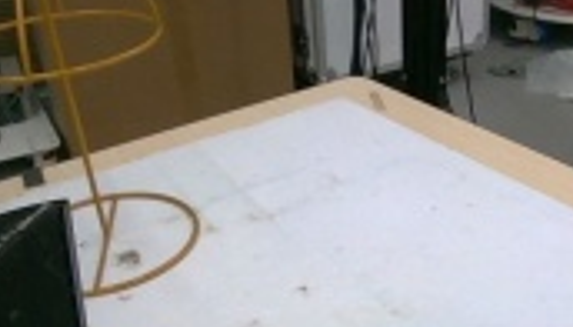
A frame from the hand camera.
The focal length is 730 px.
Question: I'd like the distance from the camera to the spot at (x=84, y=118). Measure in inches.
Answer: ~85.9 in

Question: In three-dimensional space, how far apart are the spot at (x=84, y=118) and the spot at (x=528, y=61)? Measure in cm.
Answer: ~172.5 cm

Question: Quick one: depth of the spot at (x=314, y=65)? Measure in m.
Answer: ~2.425 m

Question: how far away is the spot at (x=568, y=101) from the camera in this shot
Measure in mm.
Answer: ~2494 mm

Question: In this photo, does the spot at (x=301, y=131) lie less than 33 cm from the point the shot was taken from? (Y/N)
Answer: N

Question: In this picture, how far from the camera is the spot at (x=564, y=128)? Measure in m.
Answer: ~2.298 m

